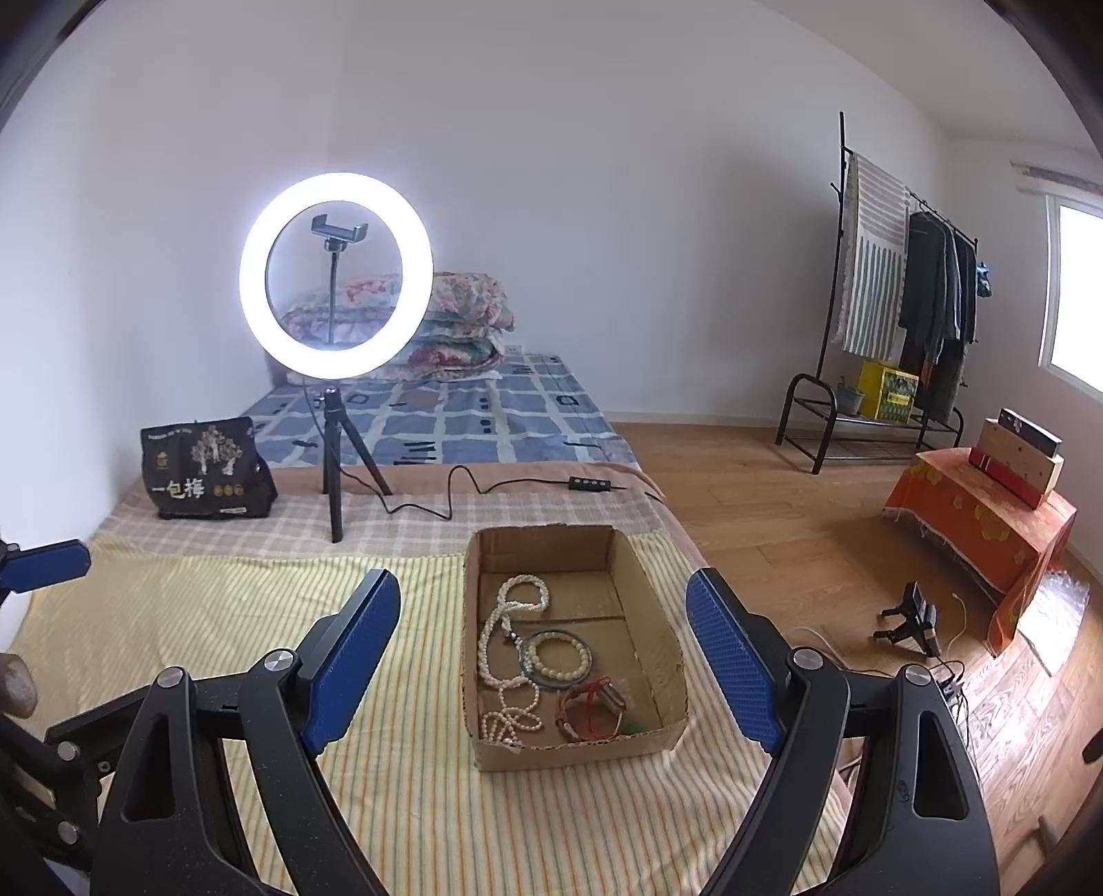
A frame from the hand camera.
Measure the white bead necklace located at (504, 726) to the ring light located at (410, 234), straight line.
About 0.484 m
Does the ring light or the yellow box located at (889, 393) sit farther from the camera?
The yellow box
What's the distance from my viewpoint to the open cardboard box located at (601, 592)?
About 0.446 m
